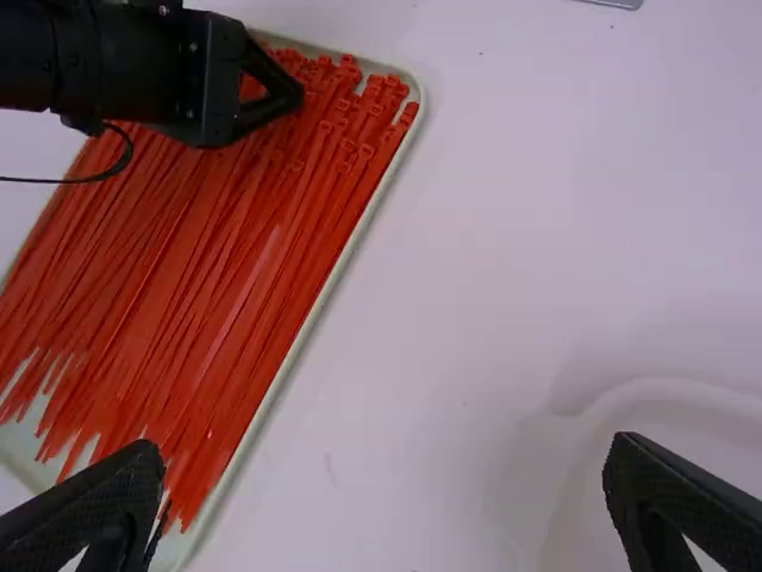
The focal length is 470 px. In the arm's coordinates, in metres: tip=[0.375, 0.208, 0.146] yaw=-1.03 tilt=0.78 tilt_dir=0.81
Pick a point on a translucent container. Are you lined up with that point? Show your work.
Translucent container: pixel (668, 412)
Going straight down, the gripper lands at: (471, 442)
Gap right in the image ≈ 0.097 m
Gap up in the image ≈ 0.013 m
Image right, in the arm's axes = (cos(yaw), sin(yaw)) = (cos(-1.03), sin(-1.03)) = (0.515, -0.857)
Image up, in the arm's axes = (-sin(yaw), cos(yaw)) = (0.857, 0.515)
Move = gap right × image right + gap up × image up = 0.097 × (0.515, -0.857) + 0.013 × (0.857, 0.515) = (0.061, -0.076) m
New position = tip + move = (0.375, 0.208) + (0.061, -0.076) = (0.436, 0.132) m
Distance to move = √(0.061² + (-0.076)²) = 0.097 m
Lined up (within 0.02 m)? 0.097 ≥ 0.02, so no
